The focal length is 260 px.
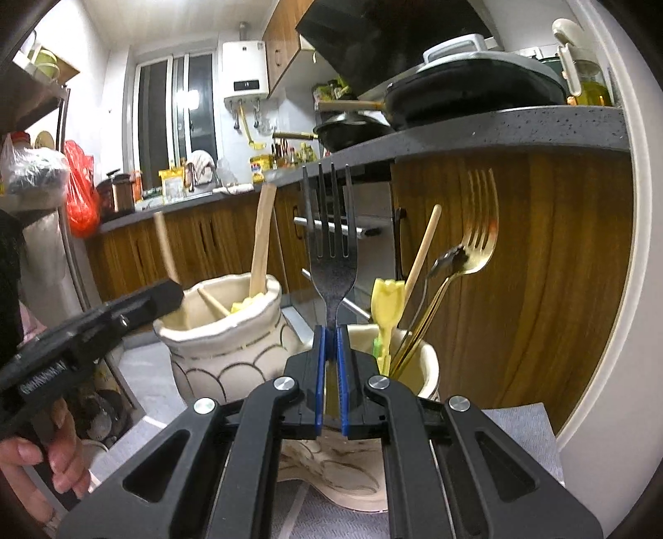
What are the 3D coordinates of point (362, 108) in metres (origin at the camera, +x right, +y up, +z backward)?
(0.098, 0.471, -0.619)

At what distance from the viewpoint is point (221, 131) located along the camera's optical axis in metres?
1.63

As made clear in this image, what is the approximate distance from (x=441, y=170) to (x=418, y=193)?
7.0cm

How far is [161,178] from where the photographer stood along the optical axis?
152.6 cm

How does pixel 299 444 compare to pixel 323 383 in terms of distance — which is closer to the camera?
pixel 323 383

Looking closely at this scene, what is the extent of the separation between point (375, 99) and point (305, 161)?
0.66m

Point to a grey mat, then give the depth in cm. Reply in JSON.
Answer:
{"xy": [518, 431], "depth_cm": 14.6}

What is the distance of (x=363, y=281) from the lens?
0.68 m

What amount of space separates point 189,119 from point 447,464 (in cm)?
233.9

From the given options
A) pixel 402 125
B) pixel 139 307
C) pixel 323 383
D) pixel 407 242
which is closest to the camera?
pixel 323 383

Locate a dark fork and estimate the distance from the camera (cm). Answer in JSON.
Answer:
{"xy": [334, 257], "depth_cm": 13.0}

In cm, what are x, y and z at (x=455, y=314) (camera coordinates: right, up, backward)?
(22.0, -7.4, -39.8)

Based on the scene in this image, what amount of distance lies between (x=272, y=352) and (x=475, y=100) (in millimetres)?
357

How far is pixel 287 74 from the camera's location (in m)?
1.26

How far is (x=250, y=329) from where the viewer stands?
0.12 metres

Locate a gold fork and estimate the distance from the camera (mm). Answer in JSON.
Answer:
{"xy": [477, 248], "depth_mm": 123}

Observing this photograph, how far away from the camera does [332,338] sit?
11.7 centimetres

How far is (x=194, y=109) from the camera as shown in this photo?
1586 millimetres

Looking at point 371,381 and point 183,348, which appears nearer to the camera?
point 371,381

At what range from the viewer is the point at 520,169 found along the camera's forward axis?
0.745ft
